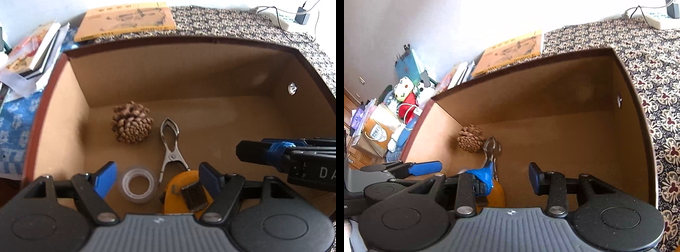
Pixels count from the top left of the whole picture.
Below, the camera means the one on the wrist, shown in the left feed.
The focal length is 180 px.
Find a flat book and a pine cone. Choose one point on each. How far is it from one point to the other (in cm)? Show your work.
Flat book: pixel (126, 22), depth ≈ 40.1 cm
Pine cone: pixel (132, 124), depth ≈ 19.8 cm
Offset across the image ≈ 25.8 cm
Depth offset = 40.1 - 19.8 = 20.3 cm
Total distance = sqrt(offset across the image^2 + depth offset^2) = sqrt(25.8^2 + 20.3^2) = 32.8 cm
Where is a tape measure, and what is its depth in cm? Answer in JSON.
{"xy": [185, 192], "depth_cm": 16.5}
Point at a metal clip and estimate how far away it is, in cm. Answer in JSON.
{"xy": [170, 147], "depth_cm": 22.5}
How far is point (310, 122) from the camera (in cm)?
18.8
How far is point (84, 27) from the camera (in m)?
0.401
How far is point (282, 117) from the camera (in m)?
0.252
